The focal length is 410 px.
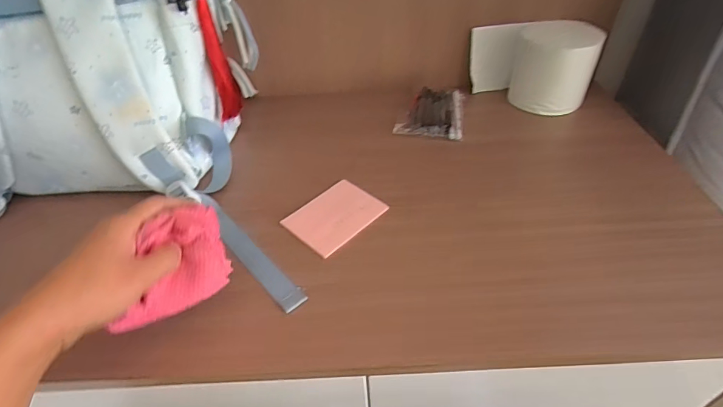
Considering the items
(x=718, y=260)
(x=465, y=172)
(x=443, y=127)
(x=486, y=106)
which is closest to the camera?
(x=718, y=260)

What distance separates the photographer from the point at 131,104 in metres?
0.430

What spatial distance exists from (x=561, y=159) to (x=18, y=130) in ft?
2.087

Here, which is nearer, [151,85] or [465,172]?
[151,85]

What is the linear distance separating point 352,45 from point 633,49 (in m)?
0.468

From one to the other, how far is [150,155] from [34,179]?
0.522 ft

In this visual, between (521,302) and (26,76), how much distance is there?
55.3cm

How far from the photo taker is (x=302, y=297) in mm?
399

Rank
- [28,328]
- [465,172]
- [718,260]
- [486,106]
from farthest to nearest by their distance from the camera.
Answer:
[486,106] → [465,172] → [718,260] → [28,328]

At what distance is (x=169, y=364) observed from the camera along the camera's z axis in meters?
0.363

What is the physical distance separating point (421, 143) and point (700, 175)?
0.416 meters

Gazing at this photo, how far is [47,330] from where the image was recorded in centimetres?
25.9

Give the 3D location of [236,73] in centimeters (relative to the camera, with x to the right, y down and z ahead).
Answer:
(-19.9, -20.8, 65.8)

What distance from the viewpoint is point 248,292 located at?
0.414 meters

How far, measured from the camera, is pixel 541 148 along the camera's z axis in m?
0.562

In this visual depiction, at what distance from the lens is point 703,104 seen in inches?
21.59

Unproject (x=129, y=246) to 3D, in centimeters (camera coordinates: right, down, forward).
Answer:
(-17.2, 3.2, 30.6)

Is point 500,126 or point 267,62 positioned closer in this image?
point 500,126

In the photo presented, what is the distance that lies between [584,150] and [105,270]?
21.69 inches

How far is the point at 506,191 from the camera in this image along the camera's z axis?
0.501 metres

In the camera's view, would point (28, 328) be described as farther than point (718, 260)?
No

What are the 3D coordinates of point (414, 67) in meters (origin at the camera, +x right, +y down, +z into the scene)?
(0.087, -0.222, 0.672)

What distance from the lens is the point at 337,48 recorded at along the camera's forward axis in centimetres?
66.7
